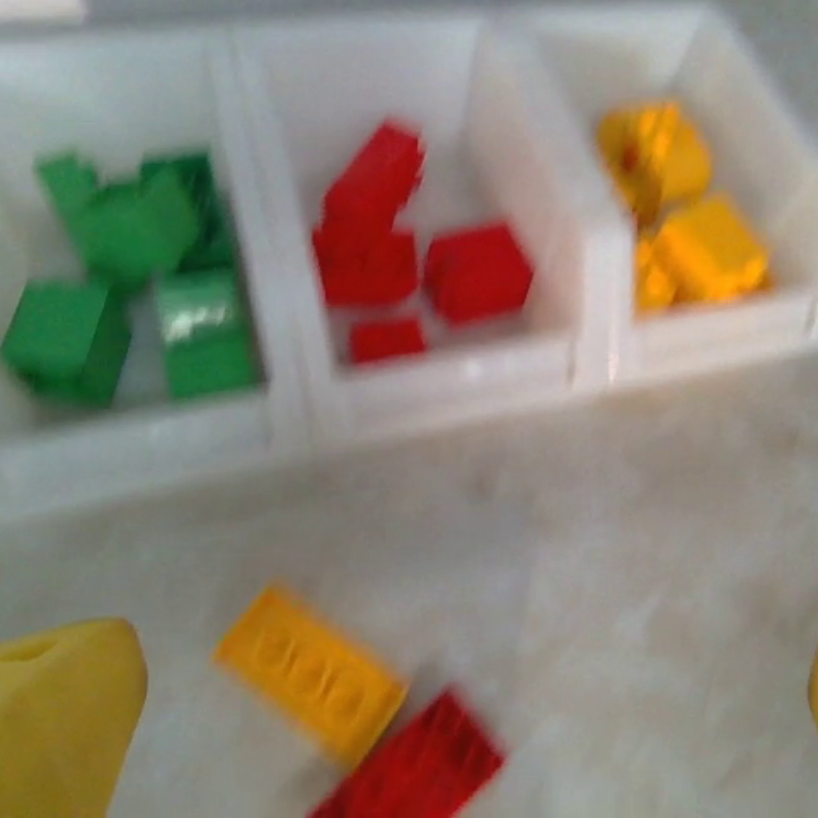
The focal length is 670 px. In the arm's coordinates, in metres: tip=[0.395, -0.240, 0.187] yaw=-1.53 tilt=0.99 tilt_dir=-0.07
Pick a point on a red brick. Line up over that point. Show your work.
Red brick: at (420, 764)
Going straight down, the gripper lands at: (398, 741)
Gap right in the picture ≈ 0.007 m
Gap up in the picture ≈ -0.006 m
Picture right, in the arm's axes = (cos(yaw), sin(yaw)) = (cos(-1.53), sin(-1.53)) = (0.041, -0.999)
Picture up, in the arm's axes = (-sin(yaw), cos(yaw)) = (0.999, 0.041)
Move = gap right × picture right + gap up × picture up = 0.007 × (0.041, -0.999) + (-0.006) × (0.999, 0.041) = (-0.006, -0.007) m
New position = tip + move = (0.395, -0.240) + (-0.006, -0.007) = (0.389, -0.247) m
Length of the move = √((-0.006)² + (-0.007)²) = 0.009 m
Lined up before moving (within 0.02 m)? 0.009 < 0.02, so yes
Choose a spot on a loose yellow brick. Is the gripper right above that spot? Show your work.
Loose yellow brick: at (309, 670)
Going straight down, the gripper lands at: (398, 741)
Gap right in the picture ≈ -0.032 m
Gap up in the picture ≈ 0.023 m
Picture right, in the arm's axes = (cos(yaw), sin(yaw)) = (cos(-1.53), sin(-1.53)) = (0.041, -0.999)
Picture up, in the arm's axes = (-sin(yaw), cos(yaw)) = (0.999, 0.041)
Move = gap right × picture right + gap up × picture up = -0.032 × (0.041, -0.999) + 0.023 × (0.999, 0.041) = (0.022, 0.033) m
New position = tip + move = (0.395, -0.240) + (0.022, 0.033) = (0.417, -0.207) m
Length of the move = √(0.022² + 0.033²) = 0.040 m
Lined up (within 0.02 m)? 0.040 ≥ 0.02, so no
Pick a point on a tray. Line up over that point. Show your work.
Tray: at (449, 367)
Going straight down, the gripper lands at: (398, 741)
Gap right in the picture ≈ 0.009 m
Gap up in the picture ≈ 0.129 m
Picture right, in the arm's axes = (cos(yaw), sin(yaw)) = (cos(-1.53), sin(-1.53)) = (0.041, -0.999)
Picture up, in the arm's axes = (-sin(yaw), cos(yaw)) = (0.999, 0.041)
Move = gap right × picture right + gap up × picture up = 0.009 × (0.041, -0.999) + 0.129 × (0.999, 0.041) = (0.129, -0.004) m
New position = tip + move = (0.395, -0.240) + (0.129, -0.004) = (0.524, -0.244) m
Length of the move = √(0.129² + (-0.004)²) = 0.129 m
Lined up before moving (within 0.02 m)? 0.129 ≥ 0.02, so no
